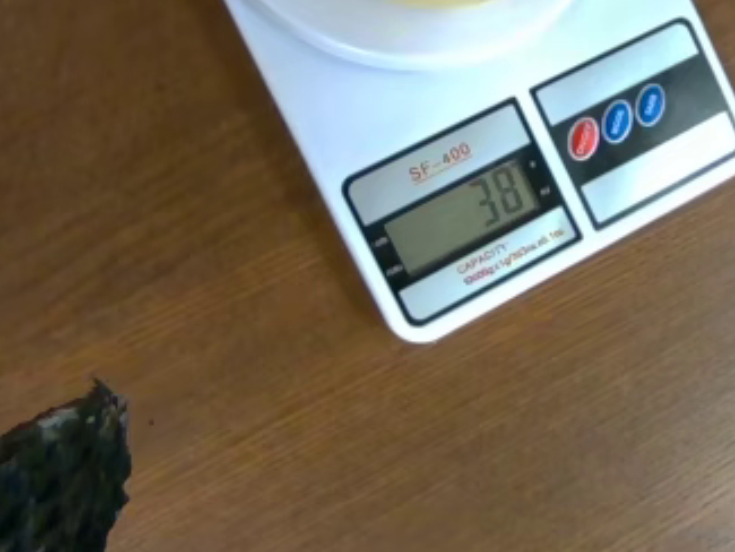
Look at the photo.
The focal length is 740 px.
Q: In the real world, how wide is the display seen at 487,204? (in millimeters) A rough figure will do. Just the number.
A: 20
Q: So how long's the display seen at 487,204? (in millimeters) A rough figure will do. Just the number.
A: 51
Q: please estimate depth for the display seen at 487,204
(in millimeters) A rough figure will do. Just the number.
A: 255
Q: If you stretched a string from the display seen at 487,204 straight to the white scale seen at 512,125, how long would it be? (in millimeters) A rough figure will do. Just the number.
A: 29
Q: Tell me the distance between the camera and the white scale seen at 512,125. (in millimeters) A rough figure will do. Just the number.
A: 258
